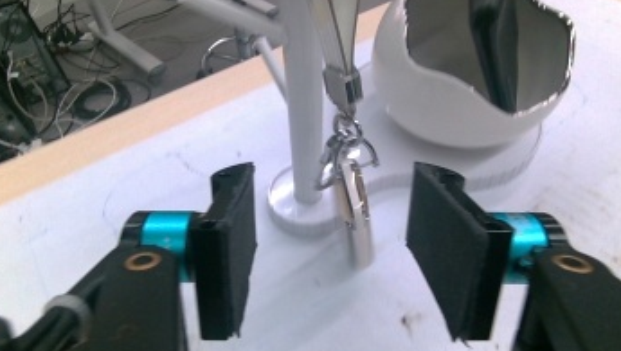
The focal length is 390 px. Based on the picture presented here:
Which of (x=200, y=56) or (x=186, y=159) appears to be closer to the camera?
(x=186, y=159)

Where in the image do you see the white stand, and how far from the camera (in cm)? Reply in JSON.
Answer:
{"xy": [305, 110], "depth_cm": 21.6}

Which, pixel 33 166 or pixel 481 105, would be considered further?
pixel 33 166

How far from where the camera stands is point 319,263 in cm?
25.4

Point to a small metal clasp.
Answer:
(353, 206)

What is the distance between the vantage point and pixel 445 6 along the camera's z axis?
0.27m

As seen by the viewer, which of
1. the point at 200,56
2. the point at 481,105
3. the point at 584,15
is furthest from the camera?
the point at 200,56

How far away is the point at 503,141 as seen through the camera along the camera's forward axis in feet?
0.89

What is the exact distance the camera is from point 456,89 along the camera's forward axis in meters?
0.24

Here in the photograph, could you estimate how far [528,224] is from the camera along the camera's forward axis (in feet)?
0.27

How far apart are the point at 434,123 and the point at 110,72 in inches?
59.79

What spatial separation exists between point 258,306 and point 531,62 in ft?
0.87

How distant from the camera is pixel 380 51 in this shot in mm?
272

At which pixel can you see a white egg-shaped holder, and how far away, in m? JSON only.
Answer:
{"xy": [458, 90], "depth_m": 0.236}

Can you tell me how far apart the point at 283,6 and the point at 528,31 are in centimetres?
22.1

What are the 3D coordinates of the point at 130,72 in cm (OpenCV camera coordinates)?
(-69.4, -39.4, 149.5)

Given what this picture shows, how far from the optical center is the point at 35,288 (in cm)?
24.2

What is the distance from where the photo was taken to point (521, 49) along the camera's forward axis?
1.008 feet

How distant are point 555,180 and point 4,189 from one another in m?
0.44

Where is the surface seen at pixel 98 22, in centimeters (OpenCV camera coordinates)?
(-84.0, -60.4, 153.4)
